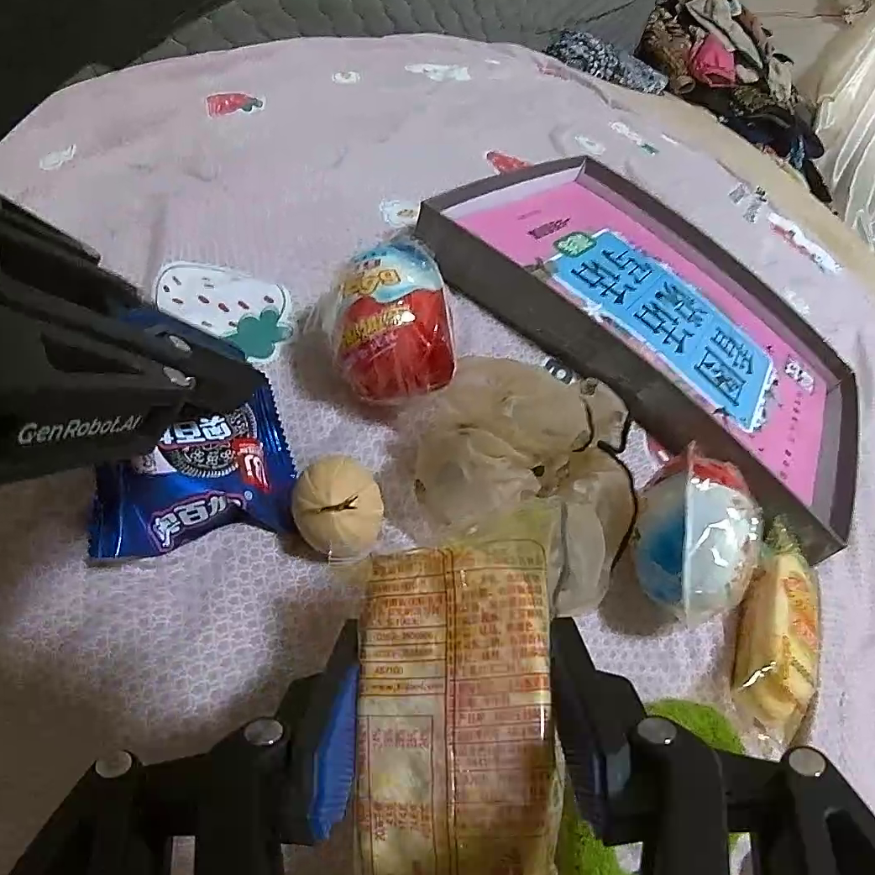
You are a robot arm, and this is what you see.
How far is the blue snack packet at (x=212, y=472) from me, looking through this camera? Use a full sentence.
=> The range from the camera to the blue snack packet at (x=212, y=472) is 14.8cm.
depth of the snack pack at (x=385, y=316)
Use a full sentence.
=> The picture puts the snack pack at (x=385, y=316) at a depth of 17.3cm.
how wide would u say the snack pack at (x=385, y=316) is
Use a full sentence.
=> The real-world width of the snack pack at (x=385, y=316) is close to 4.5cm.
